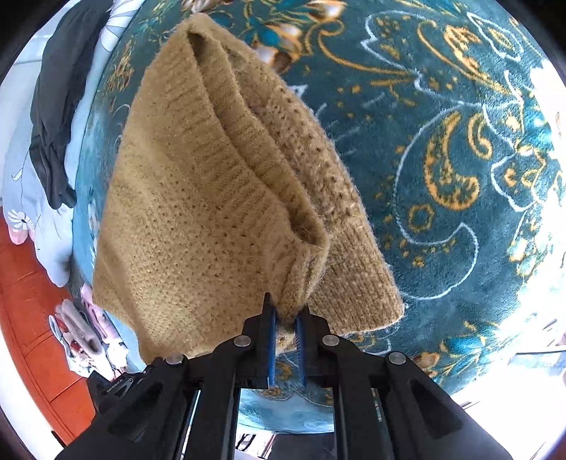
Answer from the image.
the surface at (356, 73) depth value: 10.1 centimetres
closer: the surface at (148, 260) or the surface at (178, 172): the surface at (178, 172)
the surface at (148, 260) → the surface at (169, 120) length: 11.9 centimetres
the surface at (169, 120) camera range: 13.1 centimetres
the surface at (198, 283) distance to camera: 15.7 centimetres
viewer distance to the surface at (425, 364): 15.1 centimetres
